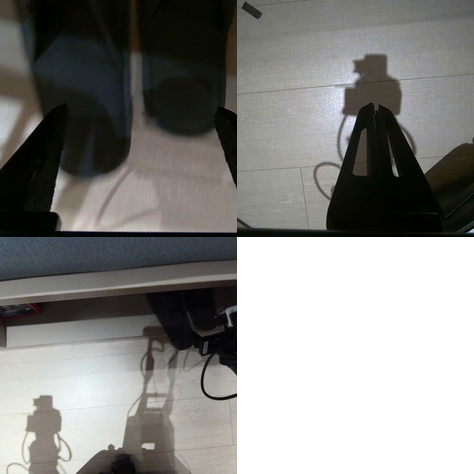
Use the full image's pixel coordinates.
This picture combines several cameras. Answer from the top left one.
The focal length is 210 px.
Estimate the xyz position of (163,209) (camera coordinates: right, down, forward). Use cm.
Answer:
(6.2, 12.4, 28.9)

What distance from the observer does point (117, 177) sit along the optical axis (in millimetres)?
284

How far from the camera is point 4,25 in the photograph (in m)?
0.201

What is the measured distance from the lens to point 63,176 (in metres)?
0.277

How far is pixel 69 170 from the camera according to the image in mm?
277

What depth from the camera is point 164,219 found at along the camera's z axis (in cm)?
28.8

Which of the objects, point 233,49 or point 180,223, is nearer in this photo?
point 233,49

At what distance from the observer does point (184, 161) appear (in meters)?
0.293

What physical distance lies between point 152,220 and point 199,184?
3.25 inches

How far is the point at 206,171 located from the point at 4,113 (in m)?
0.282

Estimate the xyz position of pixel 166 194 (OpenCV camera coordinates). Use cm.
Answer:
(6.6, 10.5, 29.0)

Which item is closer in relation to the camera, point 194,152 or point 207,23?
point 207,23

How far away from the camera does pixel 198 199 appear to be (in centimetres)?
29.4

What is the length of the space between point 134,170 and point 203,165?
0.099 metres

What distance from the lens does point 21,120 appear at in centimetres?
27.3

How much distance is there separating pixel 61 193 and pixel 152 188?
0.120 metres

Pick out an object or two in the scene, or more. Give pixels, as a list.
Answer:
- slippers (86, 99)
